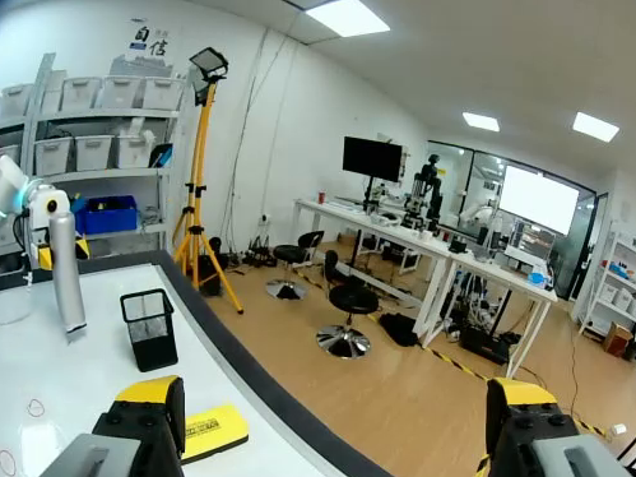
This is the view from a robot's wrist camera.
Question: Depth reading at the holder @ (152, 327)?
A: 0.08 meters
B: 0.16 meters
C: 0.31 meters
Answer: C

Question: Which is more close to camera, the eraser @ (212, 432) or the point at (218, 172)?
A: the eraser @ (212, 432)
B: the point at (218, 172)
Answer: A

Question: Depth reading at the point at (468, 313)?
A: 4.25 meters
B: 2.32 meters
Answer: B

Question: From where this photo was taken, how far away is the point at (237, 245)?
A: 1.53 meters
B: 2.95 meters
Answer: B

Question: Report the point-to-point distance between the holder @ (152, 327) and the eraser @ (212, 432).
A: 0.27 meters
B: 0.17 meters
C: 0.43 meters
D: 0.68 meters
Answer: B

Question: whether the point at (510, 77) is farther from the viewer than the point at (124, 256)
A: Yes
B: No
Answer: A

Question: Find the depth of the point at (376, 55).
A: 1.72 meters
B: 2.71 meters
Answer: B

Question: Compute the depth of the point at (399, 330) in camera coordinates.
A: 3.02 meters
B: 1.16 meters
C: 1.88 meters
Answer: C

